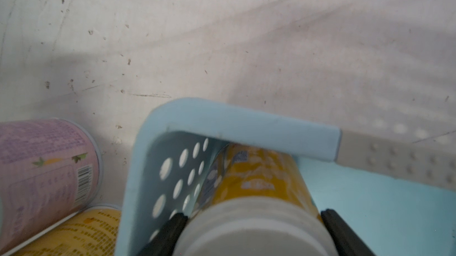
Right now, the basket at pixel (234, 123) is 5.9 centimetres from the gripper tips.
